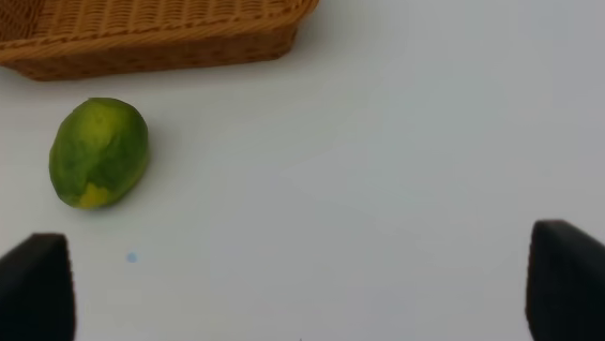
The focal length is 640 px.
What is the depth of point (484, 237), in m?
0.41
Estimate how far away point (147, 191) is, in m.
0.47
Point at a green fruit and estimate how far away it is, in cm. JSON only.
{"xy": [99, 152], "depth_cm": 43.3}
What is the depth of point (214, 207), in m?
0.46
